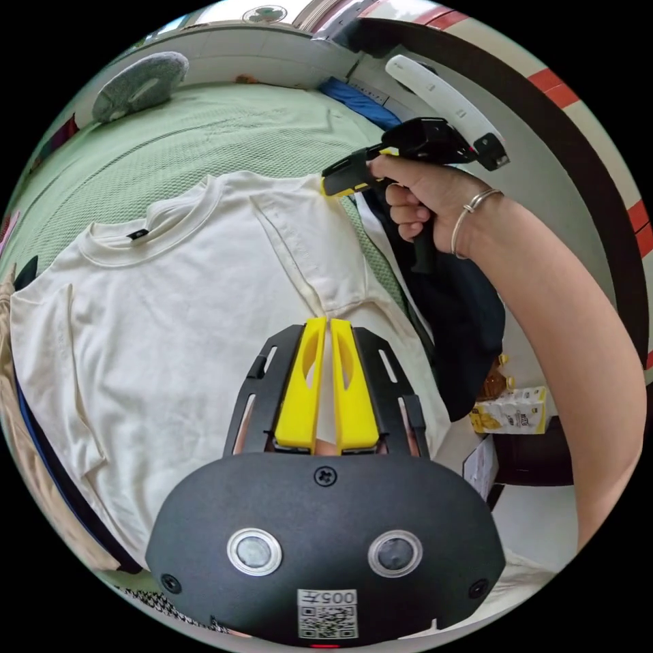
Which one is farther, camera-wise: point (235, 382) or point (444, 415)? Answer in JSON. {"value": "point (444, 415)"}
Could you check which is nearer to the camera, point (309, 255) or point (208, 415)? Answer in JSON. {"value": "point (208, 415)"}
Is it point (484, 343) or point (218, 347) that's closer to the camera? Answer in JSON. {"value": "point (218, 347)"}
Length of the straight line joining point (484, 343) and point (235, 382)? Give it in m. Answer in JSON. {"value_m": 0.409}
How far back from the lens is point (431, 371)? Give it in m. Answer in JSON. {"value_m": 0.305}
